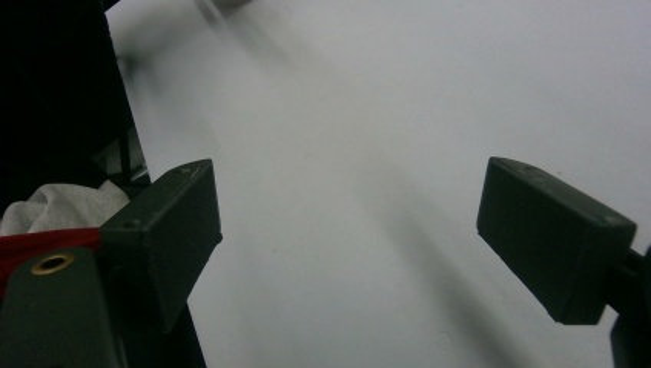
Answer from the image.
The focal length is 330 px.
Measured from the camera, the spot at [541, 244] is 3.0 inches away.
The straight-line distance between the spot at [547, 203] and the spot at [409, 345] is 3.5 inches.
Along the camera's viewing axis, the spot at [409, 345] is 5.3 inches out.
